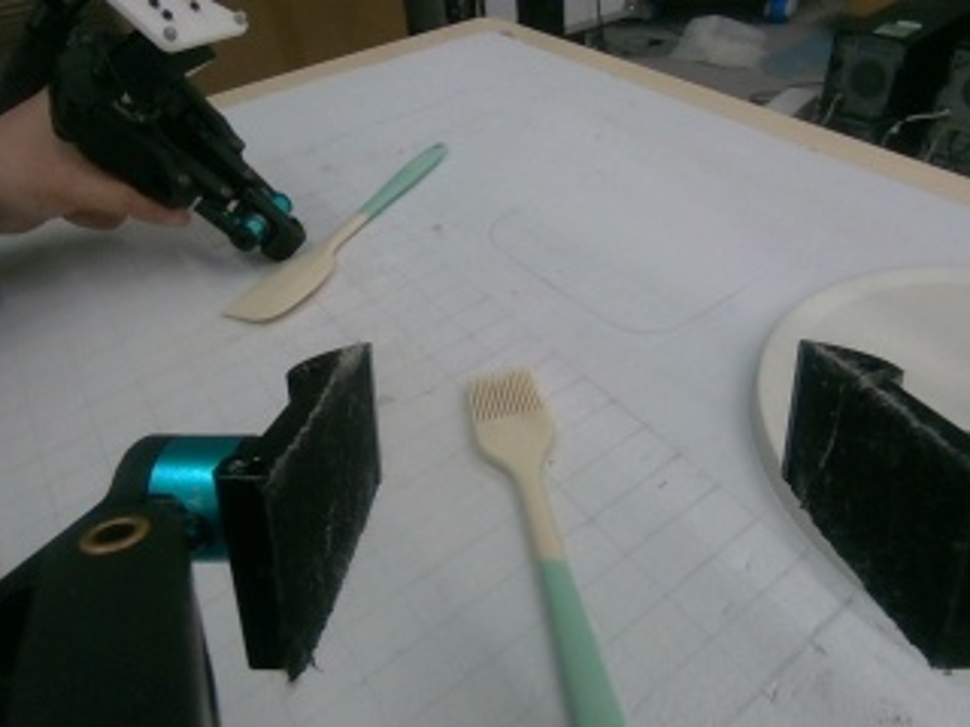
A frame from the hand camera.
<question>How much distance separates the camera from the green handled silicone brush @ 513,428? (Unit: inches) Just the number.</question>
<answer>10.7</answer>
